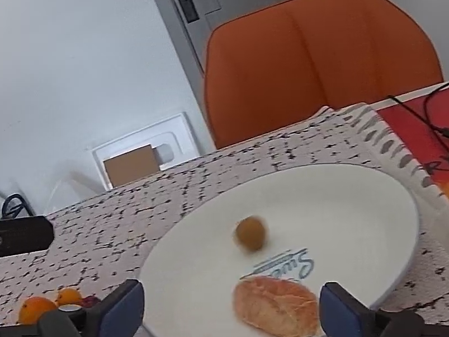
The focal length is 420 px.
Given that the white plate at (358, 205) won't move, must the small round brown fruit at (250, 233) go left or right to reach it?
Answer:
Right.
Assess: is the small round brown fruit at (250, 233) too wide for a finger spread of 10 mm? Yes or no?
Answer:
Yes.
